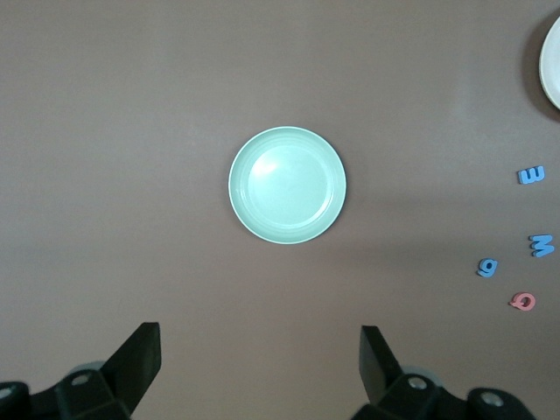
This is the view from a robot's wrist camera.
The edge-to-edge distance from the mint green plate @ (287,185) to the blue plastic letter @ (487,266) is 0.268m.
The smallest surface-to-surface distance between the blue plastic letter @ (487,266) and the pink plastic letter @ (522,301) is 0.060m.
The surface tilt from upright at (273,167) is 89°.
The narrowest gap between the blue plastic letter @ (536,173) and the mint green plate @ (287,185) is 0.298m.
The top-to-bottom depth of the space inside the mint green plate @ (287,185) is 0.018m.
